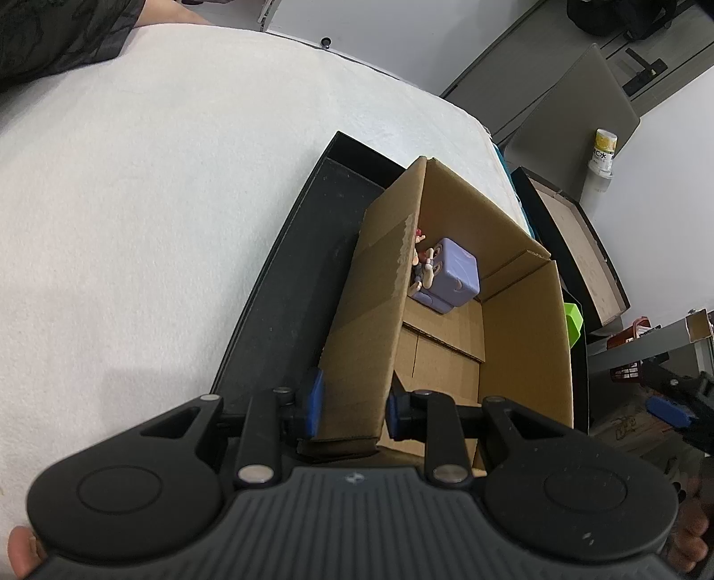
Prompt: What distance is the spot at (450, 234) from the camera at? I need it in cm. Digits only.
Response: 26.7

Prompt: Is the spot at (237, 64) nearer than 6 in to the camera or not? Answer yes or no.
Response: no

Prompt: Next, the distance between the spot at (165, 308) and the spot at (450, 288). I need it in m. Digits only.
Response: 0.209

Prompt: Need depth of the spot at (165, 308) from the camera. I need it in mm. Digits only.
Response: 186

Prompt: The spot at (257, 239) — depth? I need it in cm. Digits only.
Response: 23.8

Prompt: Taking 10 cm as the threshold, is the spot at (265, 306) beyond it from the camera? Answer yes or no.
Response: yes

